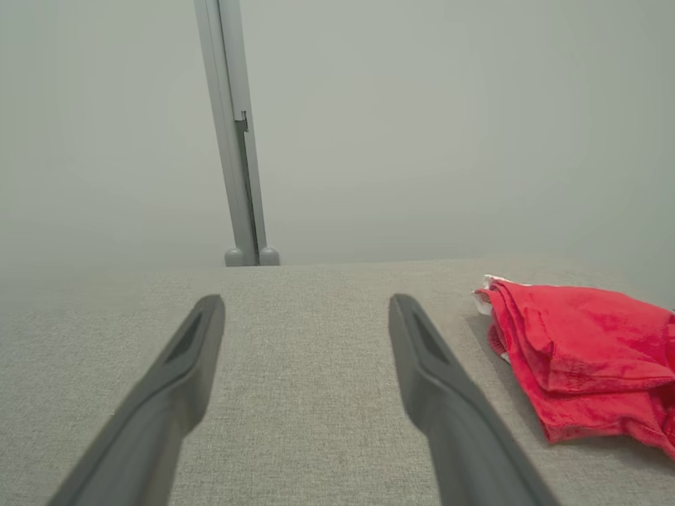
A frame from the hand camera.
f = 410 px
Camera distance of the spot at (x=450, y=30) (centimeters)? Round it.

That's 65 cm.

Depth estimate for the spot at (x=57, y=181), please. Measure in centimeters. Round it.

That's 74 cm.

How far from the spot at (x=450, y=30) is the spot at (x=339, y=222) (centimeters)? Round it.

Around 36 cm.

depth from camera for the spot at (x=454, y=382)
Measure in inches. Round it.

I'd say 3 in.

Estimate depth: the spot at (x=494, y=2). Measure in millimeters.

Approximately 640 mm.

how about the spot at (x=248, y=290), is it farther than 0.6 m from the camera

No.

